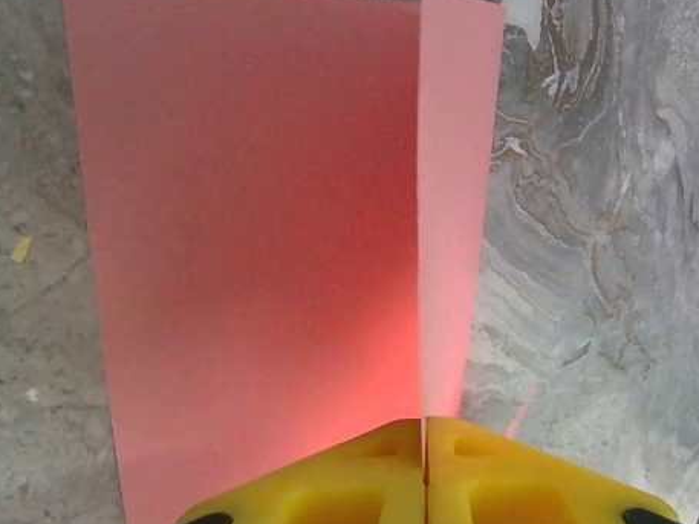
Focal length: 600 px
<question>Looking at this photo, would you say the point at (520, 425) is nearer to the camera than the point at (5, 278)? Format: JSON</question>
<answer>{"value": false}</answer>
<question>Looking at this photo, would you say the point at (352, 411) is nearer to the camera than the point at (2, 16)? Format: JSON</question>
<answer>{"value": false}</answer>
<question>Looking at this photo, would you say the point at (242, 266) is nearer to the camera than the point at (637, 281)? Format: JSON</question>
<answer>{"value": true}</answer>
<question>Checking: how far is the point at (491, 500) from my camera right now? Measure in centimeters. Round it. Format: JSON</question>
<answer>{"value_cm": 7}</answer>
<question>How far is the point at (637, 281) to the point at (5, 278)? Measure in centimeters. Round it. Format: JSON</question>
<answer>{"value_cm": 25}</answer>
